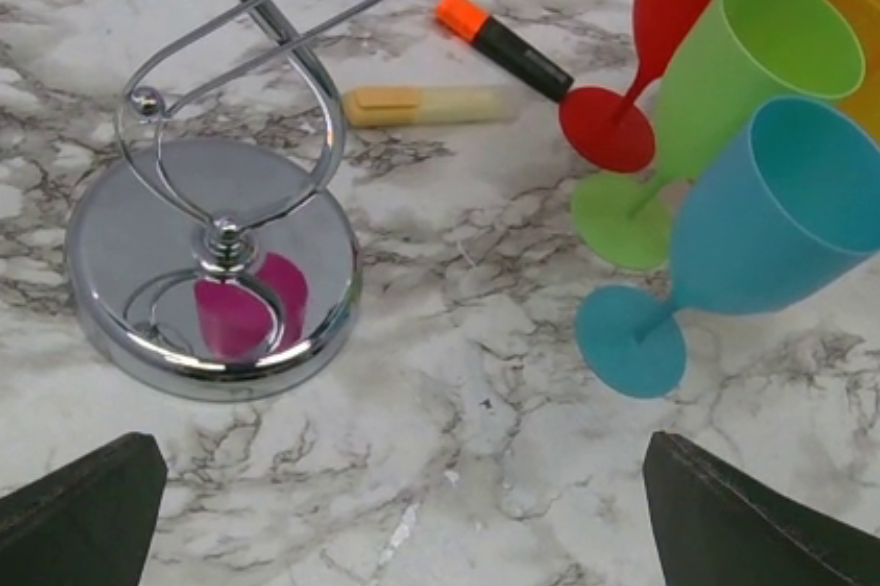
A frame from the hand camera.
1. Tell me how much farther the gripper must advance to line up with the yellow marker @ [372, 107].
0.344 m ahead.
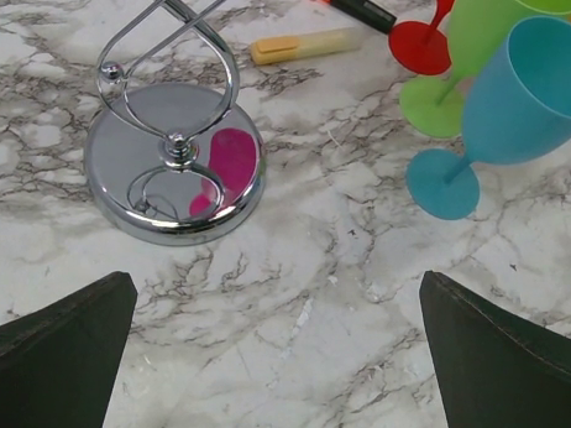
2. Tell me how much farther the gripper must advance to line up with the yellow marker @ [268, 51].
0.339 m ahead.
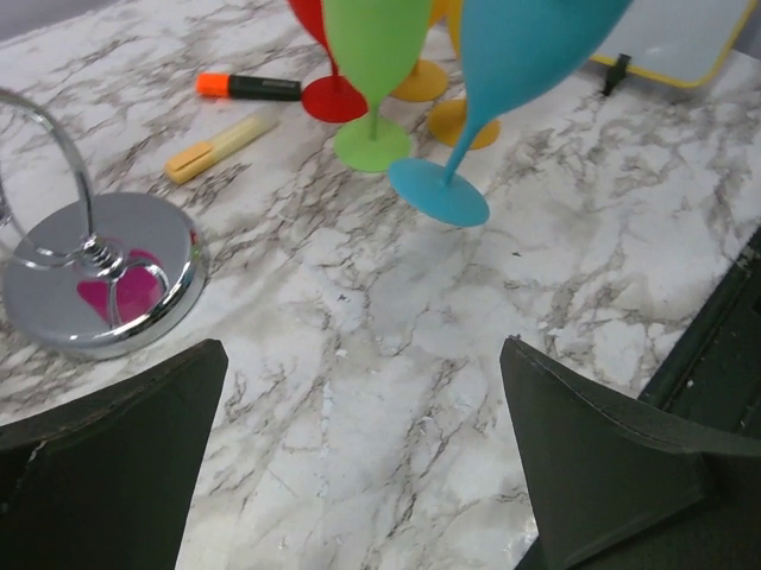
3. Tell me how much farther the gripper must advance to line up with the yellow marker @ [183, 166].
0.270 m ahead.
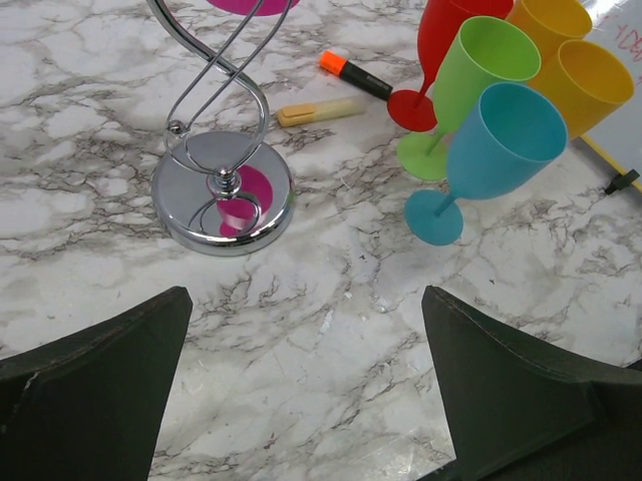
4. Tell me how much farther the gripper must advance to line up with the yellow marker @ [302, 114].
0.346 m ahead.
